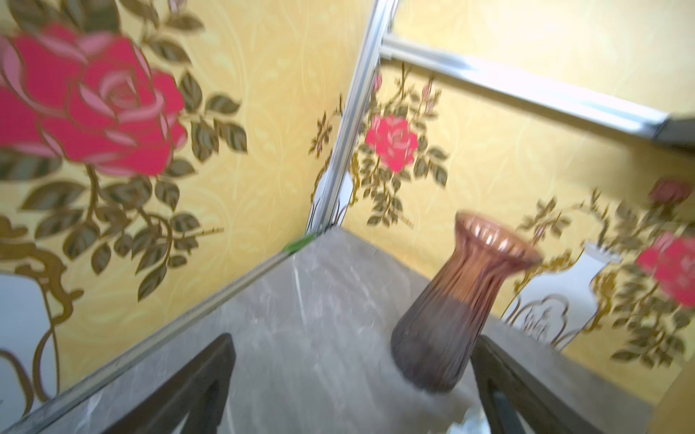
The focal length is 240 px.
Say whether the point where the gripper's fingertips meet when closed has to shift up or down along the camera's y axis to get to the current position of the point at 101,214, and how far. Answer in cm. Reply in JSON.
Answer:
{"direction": "up", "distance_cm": 4.7}

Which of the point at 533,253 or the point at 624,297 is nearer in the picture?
the point at 533,253

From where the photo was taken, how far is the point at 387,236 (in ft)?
2.033

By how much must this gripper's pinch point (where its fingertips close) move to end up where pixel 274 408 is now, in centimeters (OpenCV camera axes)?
(-8.0, 14.7, 16.2)

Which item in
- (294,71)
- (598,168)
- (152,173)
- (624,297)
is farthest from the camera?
(624,297)

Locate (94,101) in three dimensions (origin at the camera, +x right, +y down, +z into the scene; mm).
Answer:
(-190, -76, 180)

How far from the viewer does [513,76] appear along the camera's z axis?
1.436 feet

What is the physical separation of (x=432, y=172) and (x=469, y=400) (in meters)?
0.385

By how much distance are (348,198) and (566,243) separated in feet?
1.531

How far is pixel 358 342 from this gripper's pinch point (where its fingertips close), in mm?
295

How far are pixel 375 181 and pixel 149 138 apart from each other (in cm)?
44.8

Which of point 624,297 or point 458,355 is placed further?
point 624,297

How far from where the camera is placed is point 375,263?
21.76 inches

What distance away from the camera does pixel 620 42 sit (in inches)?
15.01

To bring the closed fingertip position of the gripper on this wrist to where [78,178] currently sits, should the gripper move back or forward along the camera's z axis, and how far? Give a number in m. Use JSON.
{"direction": "forward", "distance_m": 0.095}

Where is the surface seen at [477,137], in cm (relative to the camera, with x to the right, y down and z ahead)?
(25.9, -13.7, 49.0)

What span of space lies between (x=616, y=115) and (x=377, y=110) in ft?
1.329

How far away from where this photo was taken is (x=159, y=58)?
0.205 metres

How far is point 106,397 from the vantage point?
227 mm

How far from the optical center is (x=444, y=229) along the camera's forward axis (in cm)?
55.9

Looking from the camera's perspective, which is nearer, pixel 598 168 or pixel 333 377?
pixel 333 377

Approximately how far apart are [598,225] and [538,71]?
0.287 meters

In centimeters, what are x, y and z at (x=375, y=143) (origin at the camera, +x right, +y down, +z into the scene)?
(6.1, -14.8, 57.4)

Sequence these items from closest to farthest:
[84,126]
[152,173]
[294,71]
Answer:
[84,126] → [152,173] → [294,71]

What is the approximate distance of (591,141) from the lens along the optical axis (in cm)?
42.3

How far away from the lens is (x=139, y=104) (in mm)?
205

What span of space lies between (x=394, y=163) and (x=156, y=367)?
511 mm
